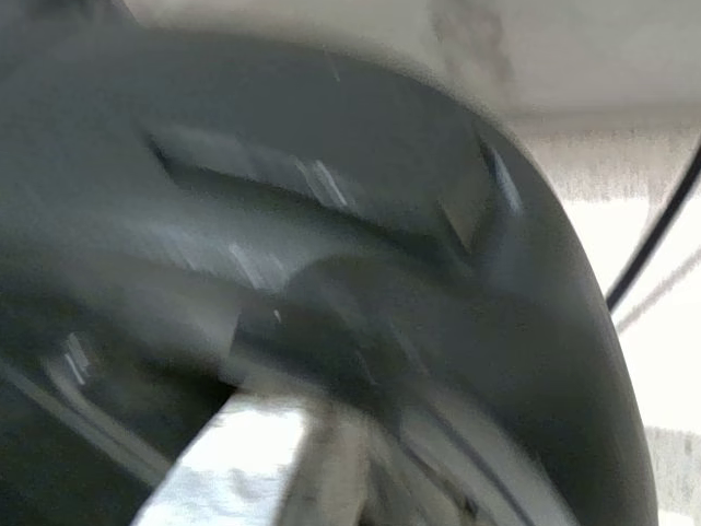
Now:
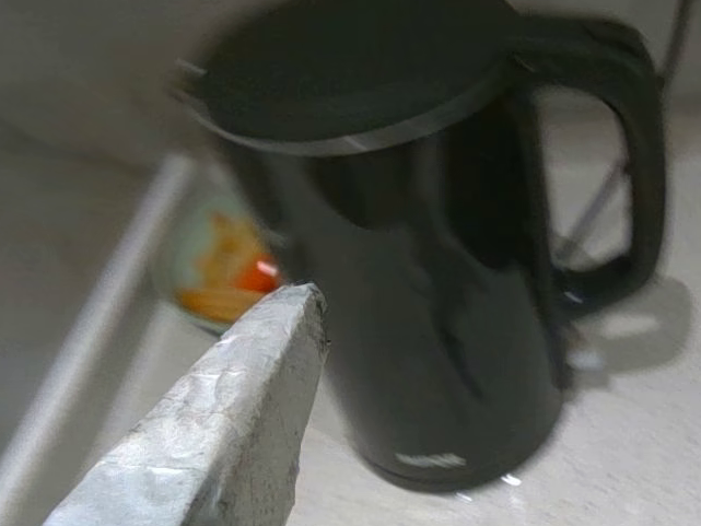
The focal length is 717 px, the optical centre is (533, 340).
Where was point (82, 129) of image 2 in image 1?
out of view
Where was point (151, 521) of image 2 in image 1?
on the gripper
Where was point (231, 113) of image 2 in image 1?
out of view
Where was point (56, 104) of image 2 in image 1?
out of view
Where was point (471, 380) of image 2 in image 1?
out of view
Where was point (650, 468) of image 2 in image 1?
out of view
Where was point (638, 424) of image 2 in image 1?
out of view
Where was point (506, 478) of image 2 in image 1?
out of view
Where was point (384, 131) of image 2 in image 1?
out of view
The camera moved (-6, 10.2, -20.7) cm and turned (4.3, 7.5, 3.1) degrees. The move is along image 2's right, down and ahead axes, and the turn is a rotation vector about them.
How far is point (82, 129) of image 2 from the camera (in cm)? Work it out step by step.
Match in image 1: out of view, so can't triangulate
Depth ≈ 48.9 cm
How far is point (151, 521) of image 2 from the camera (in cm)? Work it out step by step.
Match in image 1: it moves with the camera, so can't triangulate
Depth ≈ 8.0 cm
